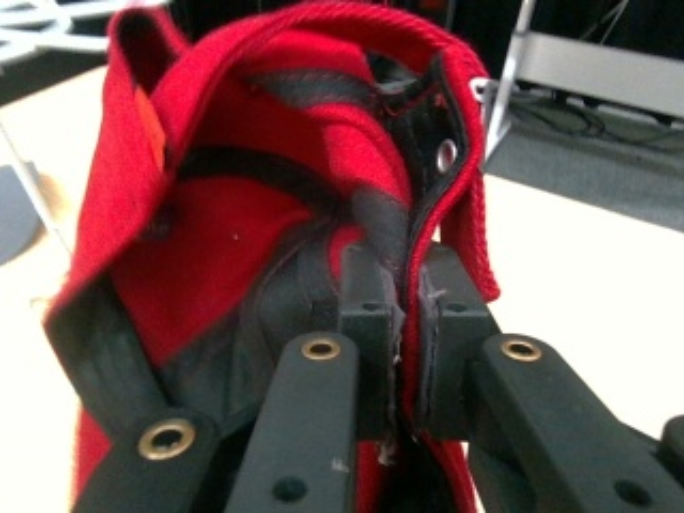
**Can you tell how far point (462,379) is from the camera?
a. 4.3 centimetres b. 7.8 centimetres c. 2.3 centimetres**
b

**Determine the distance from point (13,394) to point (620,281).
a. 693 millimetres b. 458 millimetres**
b

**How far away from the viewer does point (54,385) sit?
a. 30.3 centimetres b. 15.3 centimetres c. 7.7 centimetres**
a

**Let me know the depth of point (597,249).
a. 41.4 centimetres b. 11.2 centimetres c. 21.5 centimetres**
a

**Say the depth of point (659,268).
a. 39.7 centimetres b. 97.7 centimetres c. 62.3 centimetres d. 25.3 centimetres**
a

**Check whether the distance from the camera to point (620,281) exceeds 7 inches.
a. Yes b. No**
a

